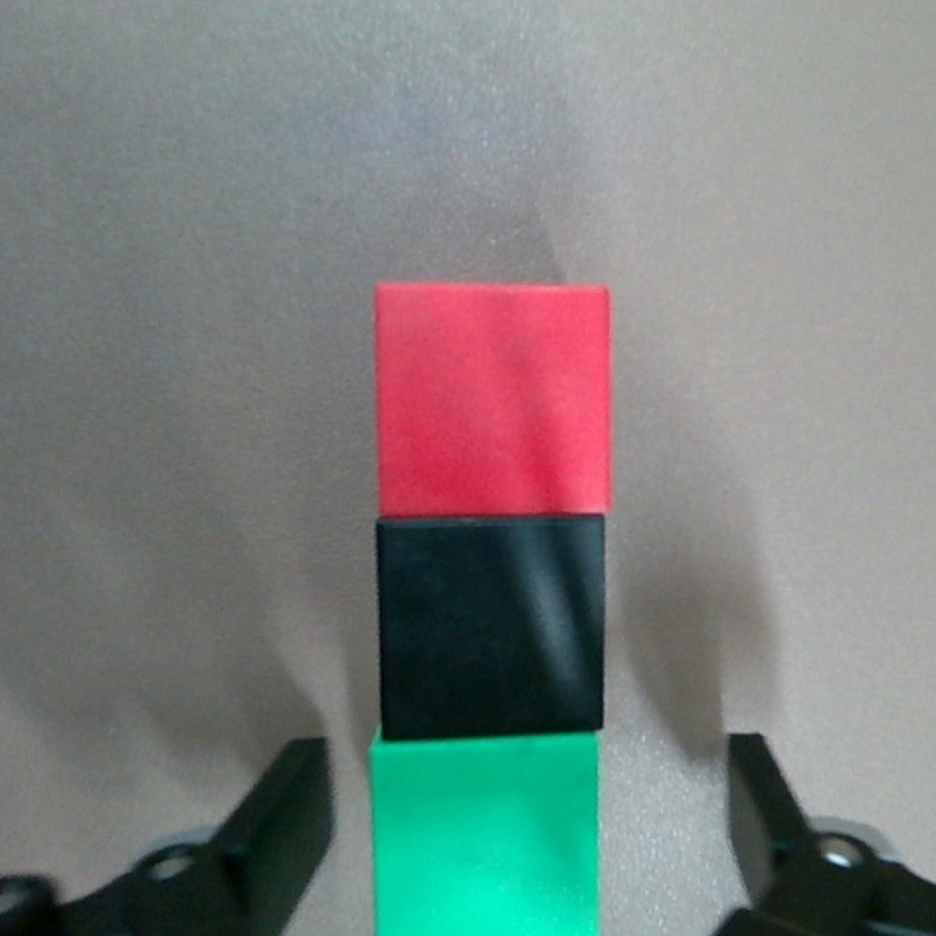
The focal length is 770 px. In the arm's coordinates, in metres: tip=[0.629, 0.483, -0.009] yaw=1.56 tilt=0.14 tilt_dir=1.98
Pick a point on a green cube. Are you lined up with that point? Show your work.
Green cube: at (485, 838)
Where the gripper would land: (528, 756)
Gap right in the picture ≈ -0.009 m
Gap up in the picture ≈ 0.010 m (measured in the arm's xy plane; from this camera angle, the point appears below the landing spot)
Picture right, in the arm's axes = (cos(yaw), sin(yaw)) = (cos(1.56), sin(1.56)) = (0.011, 1.000)
Picture up, in the arm's axes = (-sin(yaw), cos(yaw)) = (-1.000, 0.011)
Move = gap right × picture right + gap up × picture up = -0.009 × (0.011, 1.000) + 0.010 × (-1.000, 0.011) = (-0.010, -0.009) m
Target = tip + move = (0.629, 0.483) + (-0.010, -0.009) = (0.619, 0.474) m
Distance to move = √((-0.010)² + (-0.009)²) = 0.013 m
Lined up (within 0.02 m)? 0.013 < 0.02, so yes
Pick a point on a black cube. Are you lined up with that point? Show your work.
Black cube: at (491, 624)
Where the gripper would land: (528, 756)
Gap right in the picture ≈ -0.007 m
Gap up in the picture ≈ 0.042 m
Picture right, in the arm's axes = (cos(yaw), sin(yaw)) = (cos(1.56), sin(1.56)) = (0.011, 1.000)
Picture up, in the arm's axes = (-sin(yaw), cos(yaw)) = (-1.000, 0.011)
Move = gap right × picture right + gap up × picture up = -0.007 × (0.011, 1.000) + 0.042 × (-1.000, 0.011) = (-0.042, -0.007) m
Target = tip + move = (0.629, 0.483) + (-0.042, -0.007) = (0.587, 0.476) m
Distance to move = √((-0.042)² + (-0.007)²) = 0.043 m
Lined up (within 0.02 m)? 0.043 ≥ 0.02, so no
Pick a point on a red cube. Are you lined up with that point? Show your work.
Red cube: at (491, 396)
Where the gripper would land: (528, 756)
Gap right in the picture ≈ -0.007 m
Gap up in the picture ≈ 0.075 m
Picture right, in the arm's axes = (cos(yaw), sin(yaw)) = (cos(1.56), sin(1.56)) = (0.011, 1.000)
Picture up, in the arm's axes = (-sin(yaw), cos(yaw)) = (-1.000, 0.011)
Move = gap right × picture right + gap up × picture up = -0.007 × (0.011, 1.000) + 0.075 × (-1.000, 0.011) = (-0.075, -0.006) m
Target = tip + move = (0.629, 0.483) + (-0.075, -0.006) = (0.554, 0.477) m
Distance to move = √((-0.075)² + (-0.006)²) = 0.075 m
Lined up (within 0.02 m)? 0.075 ≥ 0.02, so no
